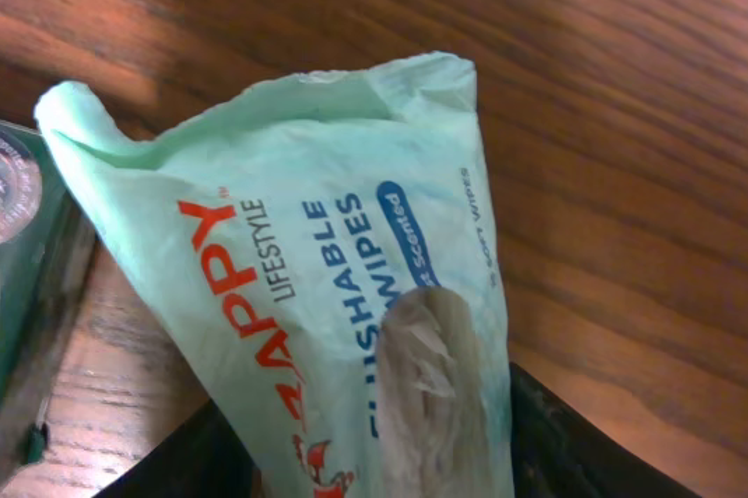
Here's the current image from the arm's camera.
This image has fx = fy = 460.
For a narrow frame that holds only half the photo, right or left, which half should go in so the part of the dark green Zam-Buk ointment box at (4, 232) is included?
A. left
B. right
A

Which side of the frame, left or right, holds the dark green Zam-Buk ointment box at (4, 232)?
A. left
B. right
A

